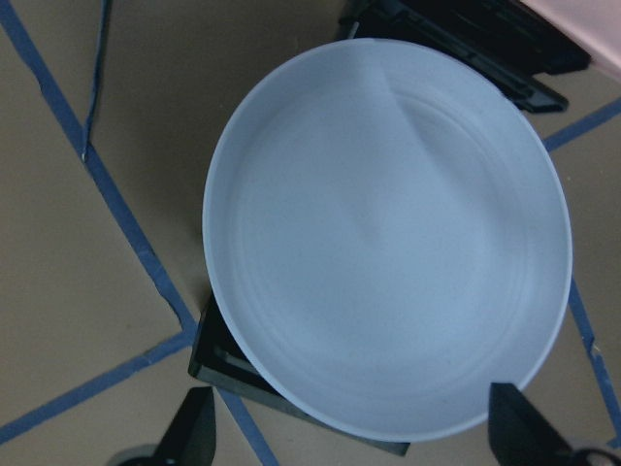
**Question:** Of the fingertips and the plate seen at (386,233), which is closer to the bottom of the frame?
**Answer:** the fingertips

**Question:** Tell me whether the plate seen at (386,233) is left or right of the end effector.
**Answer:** right

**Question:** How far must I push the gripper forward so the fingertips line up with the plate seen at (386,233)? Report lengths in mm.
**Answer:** 103

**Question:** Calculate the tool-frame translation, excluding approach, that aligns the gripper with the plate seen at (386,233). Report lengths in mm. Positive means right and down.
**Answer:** 30, -48

